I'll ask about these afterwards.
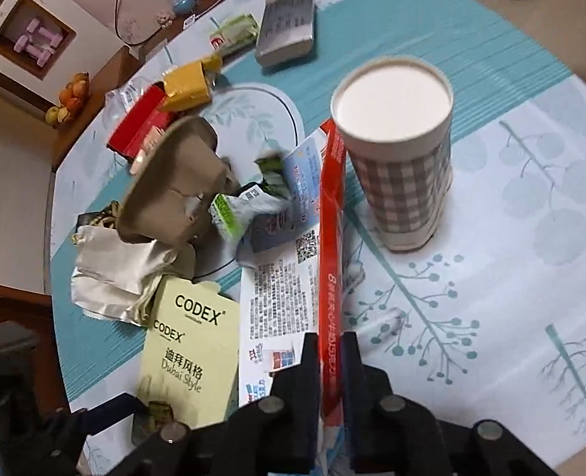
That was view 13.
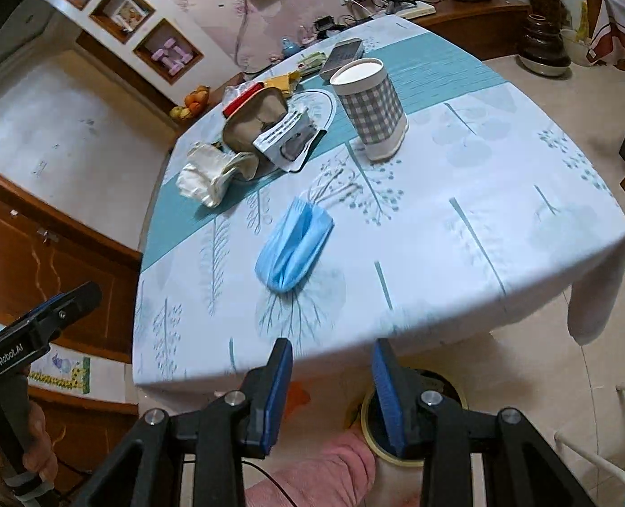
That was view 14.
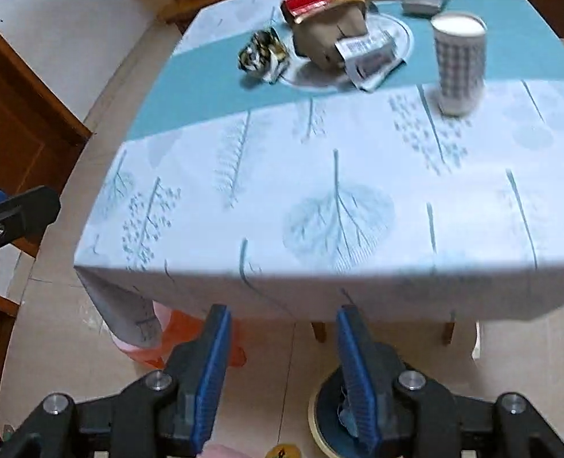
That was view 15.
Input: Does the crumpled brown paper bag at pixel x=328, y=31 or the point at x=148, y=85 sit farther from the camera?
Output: point at x=148, y=85
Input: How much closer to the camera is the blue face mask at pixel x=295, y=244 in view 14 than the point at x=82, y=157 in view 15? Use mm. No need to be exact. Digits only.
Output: 1683
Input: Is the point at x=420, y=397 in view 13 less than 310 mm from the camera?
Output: yes
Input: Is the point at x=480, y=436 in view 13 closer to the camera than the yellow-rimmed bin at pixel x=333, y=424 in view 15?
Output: yes
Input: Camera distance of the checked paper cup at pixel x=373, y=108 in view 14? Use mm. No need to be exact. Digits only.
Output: 218
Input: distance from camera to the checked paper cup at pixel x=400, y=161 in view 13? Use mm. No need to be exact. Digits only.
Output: 117
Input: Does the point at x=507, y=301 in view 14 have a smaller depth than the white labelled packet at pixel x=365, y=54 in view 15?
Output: yes
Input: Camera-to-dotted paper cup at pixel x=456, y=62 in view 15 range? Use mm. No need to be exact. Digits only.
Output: 267
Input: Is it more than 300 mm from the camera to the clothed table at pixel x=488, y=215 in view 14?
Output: no
